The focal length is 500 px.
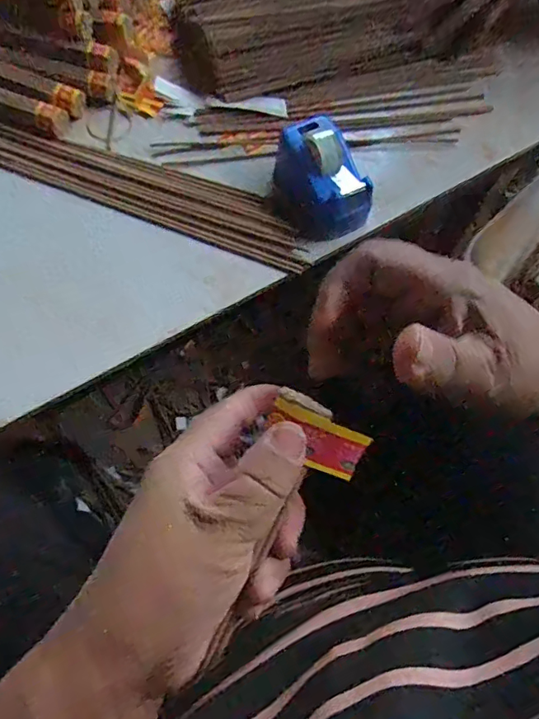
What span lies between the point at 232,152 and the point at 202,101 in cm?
6.9

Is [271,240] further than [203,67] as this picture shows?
No

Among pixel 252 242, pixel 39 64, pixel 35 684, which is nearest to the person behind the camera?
pixel 35 684

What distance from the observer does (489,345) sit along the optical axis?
19.9 centimetres

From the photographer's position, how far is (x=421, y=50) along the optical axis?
54.9 centimetres

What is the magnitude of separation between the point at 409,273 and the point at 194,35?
1.516 ft

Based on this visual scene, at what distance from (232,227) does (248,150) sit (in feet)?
0.30

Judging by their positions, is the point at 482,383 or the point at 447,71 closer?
the point at 482,383

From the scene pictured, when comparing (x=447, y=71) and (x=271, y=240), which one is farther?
(x=447, y=71)

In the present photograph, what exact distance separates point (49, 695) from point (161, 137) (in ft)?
1.55

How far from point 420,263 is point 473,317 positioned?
3.0cm

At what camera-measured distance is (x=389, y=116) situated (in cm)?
54.3

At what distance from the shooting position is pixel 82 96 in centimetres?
49.5

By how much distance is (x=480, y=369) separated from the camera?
19.6 cm

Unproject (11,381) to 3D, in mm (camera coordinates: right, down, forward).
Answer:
(-206, 17, 402)

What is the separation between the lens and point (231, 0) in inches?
20.82

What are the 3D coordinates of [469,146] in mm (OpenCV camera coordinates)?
(213, -227, 537)

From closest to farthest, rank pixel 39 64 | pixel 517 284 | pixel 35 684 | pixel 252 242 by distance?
pixel 35 684
pixel 252 242
pixel 39 64
pixel 517 284

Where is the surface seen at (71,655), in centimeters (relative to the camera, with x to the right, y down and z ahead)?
(-6.6, 9.9, 16.7)

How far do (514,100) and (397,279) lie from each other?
1.517 ft

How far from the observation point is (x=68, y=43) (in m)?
0.49

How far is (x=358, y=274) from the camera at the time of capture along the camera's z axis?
212 mm

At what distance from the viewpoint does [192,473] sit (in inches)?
7.82
